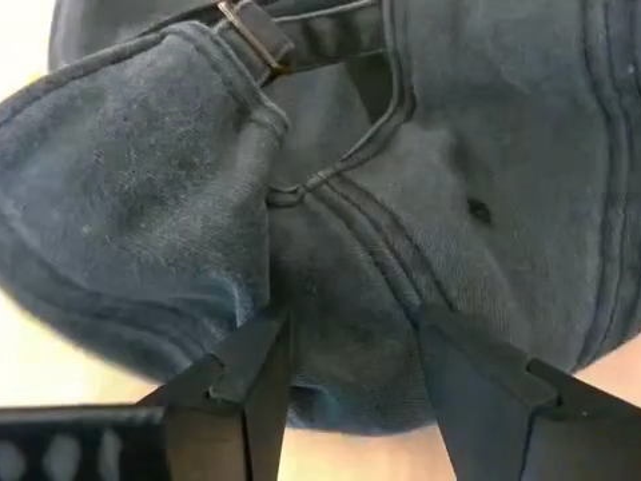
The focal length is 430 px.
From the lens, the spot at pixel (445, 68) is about 5in away.
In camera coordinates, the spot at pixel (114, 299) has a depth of 4in.
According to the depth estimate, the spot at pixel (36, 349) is 5in from the camera.
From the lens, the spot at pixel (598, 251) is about 4in away.
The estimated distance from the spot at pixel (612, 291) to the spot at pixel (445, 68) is 3in.
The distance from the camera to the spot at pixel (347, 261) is 4in.
